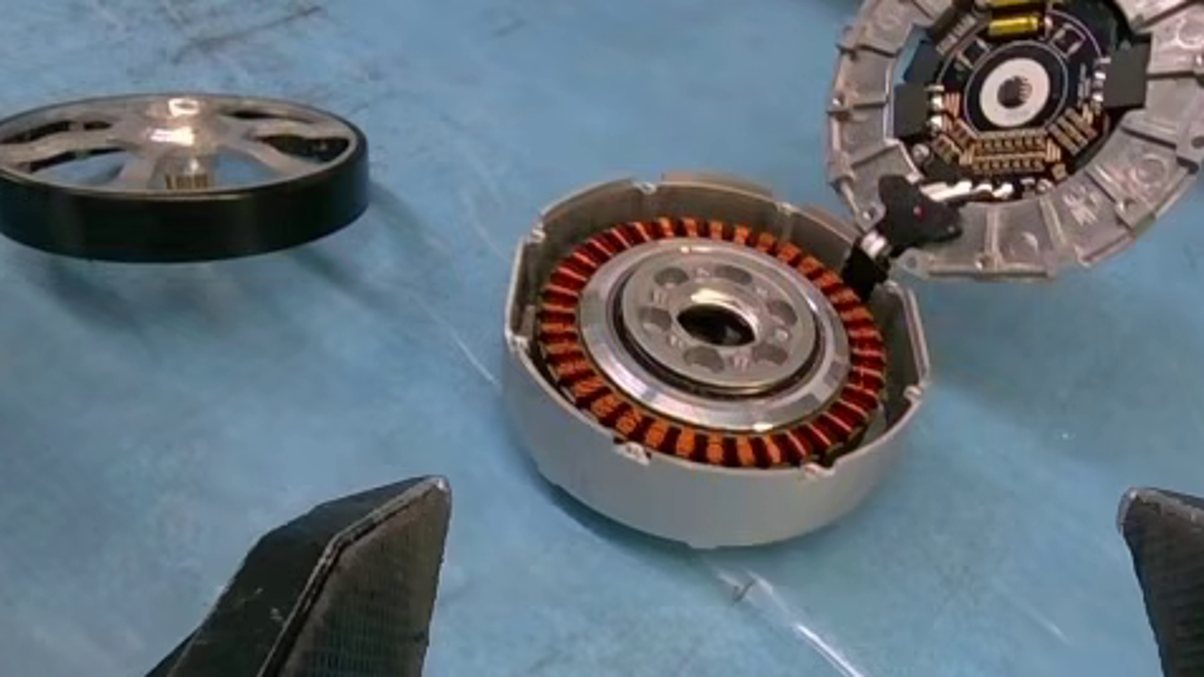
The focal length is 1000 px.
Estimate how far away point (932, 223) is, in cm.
22.3
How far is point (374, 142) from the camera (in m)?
0.28
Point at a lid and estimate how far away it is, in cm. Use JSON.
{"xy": [1041, 64], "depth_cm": 21.9}
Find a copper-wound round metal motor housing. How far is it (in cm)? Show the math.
Position in the image: (750, 466)
Endpoints: (513, 275), (899, 445)
Apparent span = √((899 - 513)² + (445 - 275)²) = 422 px
Physical span ≈ 8.7 cm
Distance from the camera = focal length · physical span / apparent span = 1000 · 8.7 / 422 = 20.6 cm
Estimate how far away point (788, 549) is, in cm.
21.1
